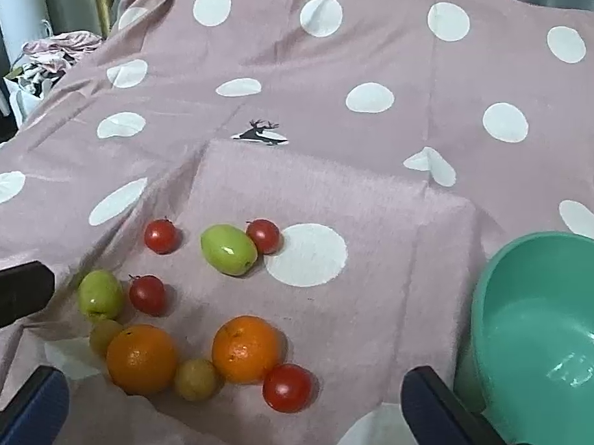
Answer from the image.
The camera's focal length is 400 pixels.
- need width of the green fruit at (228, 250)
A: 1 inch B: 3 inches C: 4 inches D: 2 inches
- D: 2 inches
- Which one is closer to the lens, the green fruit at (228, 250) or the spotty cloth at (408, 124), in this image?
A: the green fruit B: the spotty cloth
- A: the green fruit
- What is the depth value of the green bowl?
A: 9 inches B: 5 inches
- A: 9 inches
